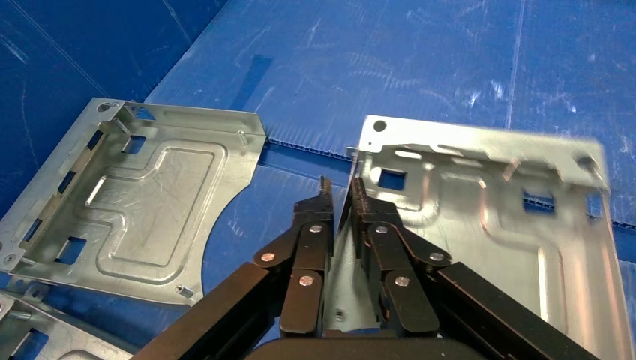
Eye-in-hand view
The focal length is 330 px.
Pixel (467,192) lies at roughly 0.17 meters from the camera.
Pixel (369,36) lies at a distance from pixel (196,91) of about 0.14 meters.
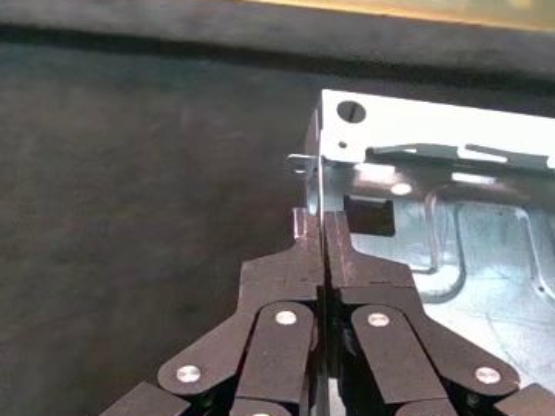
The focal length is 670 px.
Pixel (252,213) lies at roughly 0.22 meters from the camera.
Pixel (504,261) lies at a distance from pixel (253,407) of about 0.11 meters.
